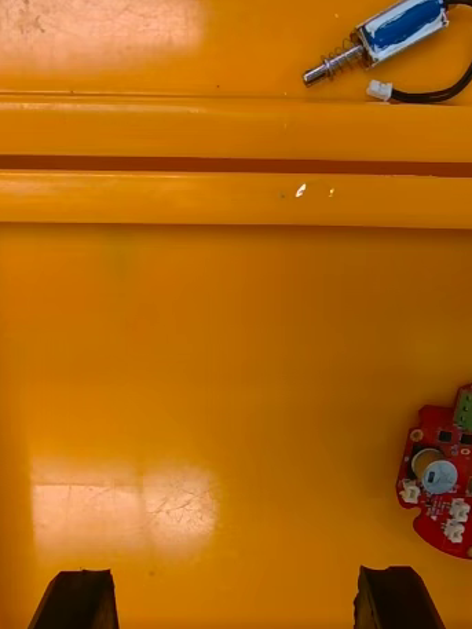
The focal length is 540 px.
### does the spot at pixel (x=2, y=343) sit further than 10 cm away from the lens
yep

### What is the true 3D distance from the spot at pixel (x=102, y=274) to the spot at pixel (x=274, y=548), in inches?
around 6.5 in

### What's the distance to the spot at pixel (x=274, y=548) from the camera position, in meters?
around 0.276 m

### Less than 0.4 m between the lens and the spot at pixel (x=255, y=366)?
yep

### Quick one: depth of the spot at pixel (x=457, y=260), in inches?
around 9.0 in

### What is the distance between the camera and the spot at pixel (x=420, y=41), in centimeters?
around 20.4 cm

